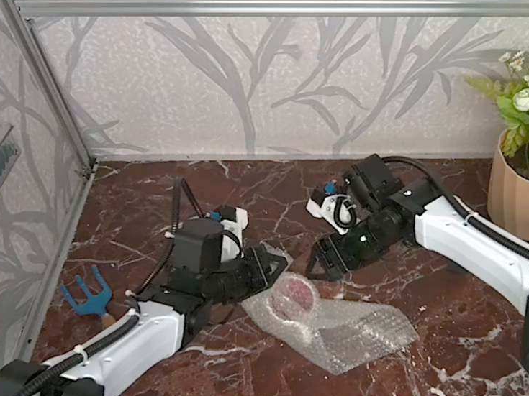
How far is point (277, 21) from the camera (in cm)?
101.1
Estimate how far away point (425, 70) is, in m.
1.10
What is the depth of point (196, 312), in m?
0.67
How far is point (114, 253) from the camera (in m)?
1.07
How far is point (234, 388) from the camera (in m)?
0.89
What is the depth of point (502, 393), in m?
0.89
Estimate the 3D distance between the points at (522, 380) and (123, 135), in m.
0.97
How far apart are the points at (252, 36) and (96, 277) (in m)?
0.56
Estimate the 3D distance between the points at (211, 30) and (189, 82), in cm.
14.0
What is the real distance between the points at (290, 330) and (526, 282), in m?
0.45
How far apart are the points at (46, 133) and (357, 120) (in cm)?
66.7
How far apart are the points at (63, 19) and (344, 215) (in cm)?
65.7
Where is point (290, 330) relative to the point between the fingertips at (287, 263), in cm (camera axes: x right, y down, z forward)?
0.5, 11.4, 0.5
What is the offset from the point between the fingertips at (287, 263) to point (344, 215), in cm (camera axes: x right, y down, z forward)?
9.2, -8.0, -4.9
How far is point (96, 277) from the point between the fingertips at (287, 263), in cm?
40.7
